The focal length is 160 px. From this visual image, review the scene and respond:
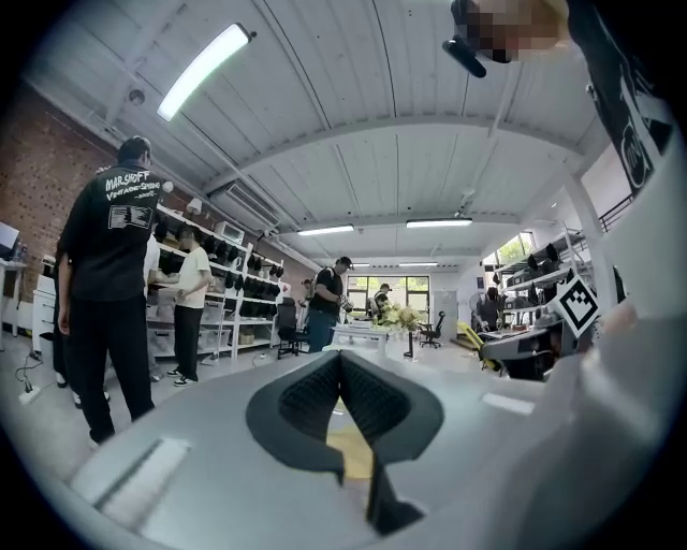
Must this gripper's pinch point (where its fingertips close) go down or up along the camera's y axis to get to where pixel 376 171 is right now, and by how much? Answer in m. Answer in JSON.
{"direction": "up", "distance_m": 1.574}

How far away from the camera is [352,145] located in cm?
180.2

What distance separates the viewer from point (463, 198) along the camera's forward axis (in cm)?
211.4

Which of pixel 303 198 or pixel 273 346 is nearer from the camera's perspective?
pixel 303 198

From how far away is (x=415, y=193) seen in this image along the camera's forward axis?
8.322 ft

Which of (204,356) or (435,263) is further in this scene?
(435,263)

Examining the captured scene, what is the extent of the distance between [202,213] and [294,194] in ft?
5.434

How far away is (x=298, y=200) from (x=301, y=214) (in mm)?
494

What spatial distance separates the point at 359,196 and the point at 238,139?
2.131 m

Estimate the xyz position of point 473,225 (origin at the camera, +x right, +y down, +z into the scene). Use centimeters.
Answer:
(316.5, -109.0, 306.9)

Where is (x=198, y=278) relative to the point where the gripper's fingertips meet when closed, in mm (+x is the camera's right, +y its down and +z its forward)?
(-1390, 19, 1179)

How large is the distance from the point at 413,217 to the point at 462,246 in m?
2.482

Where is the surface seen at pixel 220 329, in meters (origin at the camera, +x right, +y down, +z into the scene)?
(-1.791, 0.877, 2.049)

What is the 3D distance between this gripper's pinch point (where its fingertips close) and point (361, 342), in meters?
2.188

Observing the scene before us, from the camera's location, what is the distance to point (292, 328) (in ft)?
9.940

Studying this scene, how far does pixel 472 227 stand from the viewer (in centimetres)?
315.5

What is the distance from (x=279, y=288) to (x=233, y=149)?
2815mm

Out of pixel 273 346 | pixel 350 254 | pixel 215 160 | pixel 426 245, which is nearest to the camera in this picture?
pixel 215 160

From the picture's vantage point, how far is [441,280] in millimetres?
5017

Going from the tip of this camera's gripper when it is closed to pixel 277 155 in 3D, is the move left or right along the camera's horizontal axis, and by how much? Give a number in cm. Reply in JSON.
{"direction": "left", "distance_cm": 80.0}

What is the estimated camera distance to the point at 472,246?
411.6 cm

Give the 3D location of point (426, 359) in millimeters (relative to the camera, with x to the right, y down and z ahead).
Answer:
(2028, 2038, 3200)

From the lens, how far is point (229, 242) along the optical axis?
2371 mm

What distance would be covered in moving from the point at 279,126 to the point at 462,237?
4.729 m

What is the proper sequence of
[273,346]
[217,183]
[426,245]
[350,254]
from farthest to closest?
[350,254] > [426,245] > [273,346] > [217,183]

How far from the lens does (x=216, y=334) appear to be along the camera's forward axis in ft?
6.814
